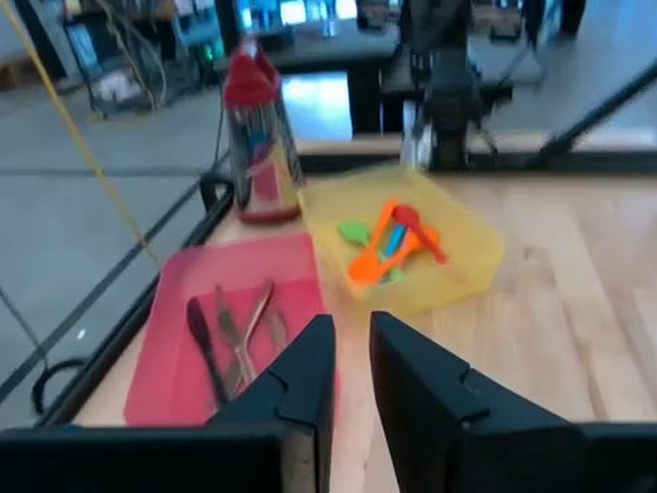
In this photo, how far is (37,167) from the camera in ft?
10.952

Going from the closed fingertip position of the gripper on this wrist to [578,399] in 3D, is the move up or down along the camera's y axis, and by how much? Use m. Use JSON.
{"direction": "down", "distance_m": 0.115}

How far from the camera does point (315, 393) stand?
6.7 centimetres

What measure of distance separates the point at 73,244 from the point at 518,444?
9.005 feet

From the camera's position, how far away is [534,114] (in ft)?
9.984

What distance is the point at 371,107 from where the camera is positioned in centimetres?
110.2

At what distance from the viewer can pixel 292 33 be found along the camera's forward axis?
1130 mm

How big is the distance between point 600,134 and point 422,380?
3.013ft

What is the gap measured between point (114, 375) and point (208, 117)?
12.609 feet

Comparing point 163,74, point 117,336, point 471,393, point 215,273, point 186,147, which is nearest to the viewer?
point 471,393

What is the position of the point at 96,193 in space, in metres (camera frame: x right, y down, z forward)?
(-1.562, -0.355, 2.893)

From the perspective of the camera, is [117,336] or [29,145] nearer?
[117,336]

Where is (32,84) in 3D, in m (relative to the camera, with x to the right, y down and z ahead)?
(-3.786, -2.074, 5.430)

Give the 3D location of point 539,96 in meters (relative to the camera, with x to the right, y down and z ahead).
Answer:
(1.528, -1.086, 3.287)

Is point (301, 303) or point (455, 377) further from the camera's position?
point (301, 303)

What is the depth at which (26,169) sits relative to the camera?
3.373 metres

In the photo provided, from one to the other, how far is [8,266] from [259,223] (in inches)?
87.88

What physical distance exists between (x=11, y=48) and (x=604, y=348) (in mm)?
6865

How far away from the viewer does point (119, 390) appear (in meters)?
0.451

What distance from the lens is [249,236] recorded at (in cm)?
68.3

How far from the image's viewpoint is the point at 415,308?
51.0 centimetres

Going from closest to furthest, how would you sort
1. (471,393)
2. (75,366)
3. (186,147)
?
(471,393) → (75,366) → (186,147)

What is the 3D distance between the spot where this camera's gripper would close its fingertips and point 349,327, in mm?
399

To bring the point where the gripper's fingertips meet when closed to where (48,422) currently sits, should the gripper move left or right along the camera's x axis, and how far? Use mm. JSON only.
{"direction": "left", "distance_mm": 274}

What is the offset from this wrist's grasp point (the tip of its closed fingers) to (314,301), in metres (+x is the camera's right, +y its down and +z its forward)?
(-0.023, 0.048, 0.434)

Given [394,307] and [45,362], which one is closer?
[394,307]

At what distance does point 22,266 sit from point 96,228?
0.429 metres
